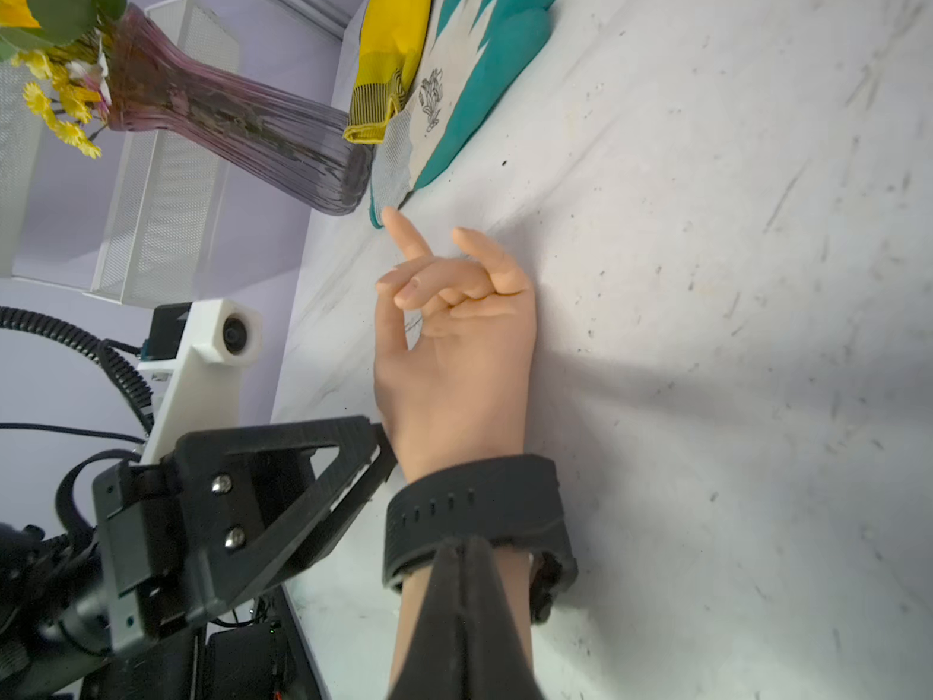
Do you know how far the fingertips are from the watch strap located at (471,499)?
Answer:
About 41 mm.
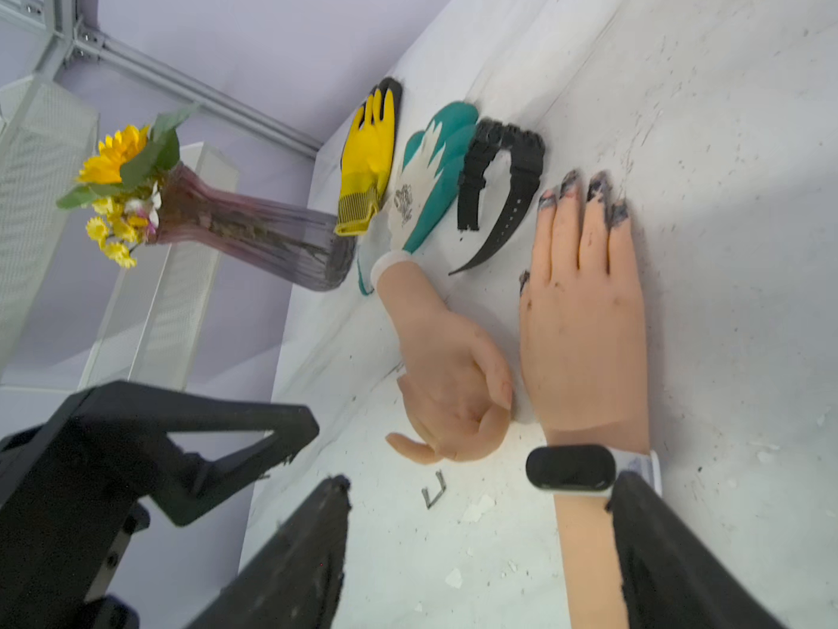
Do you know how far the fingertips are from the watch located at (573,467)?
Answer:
About 102 mm.
